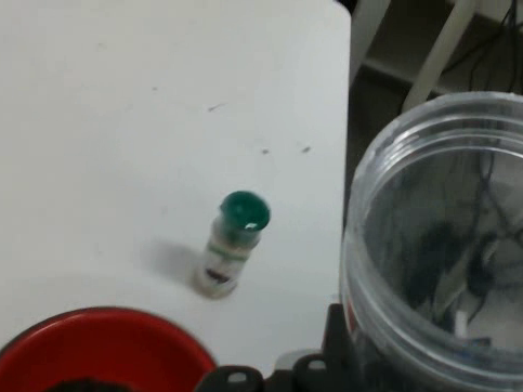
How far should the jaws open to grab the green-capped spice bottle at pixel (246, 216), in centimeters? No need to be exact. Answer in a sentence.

For the green-capped spice bottle at pixel (246, 216), the width is 3 cm.

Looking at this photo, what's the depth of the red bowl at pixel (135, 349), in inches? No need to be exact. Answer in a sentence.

Relative to the camera, the red bowl at pixel (135, 349) sits at a depth of 18 in.

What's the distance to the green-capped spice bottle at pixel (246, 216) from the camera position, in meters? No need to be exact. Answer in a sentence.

The green-capped spice bottle at pixel (246, 216) is at a depth of 0.48 m.

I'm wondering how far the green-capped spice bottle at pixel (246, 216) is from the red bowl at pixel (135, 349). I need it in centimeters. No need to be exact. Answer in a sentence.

As the crow flies, the red bowl at pixel (135, 349) to the green-capped spice bottle at pixel (246, 216) is 12 cm.

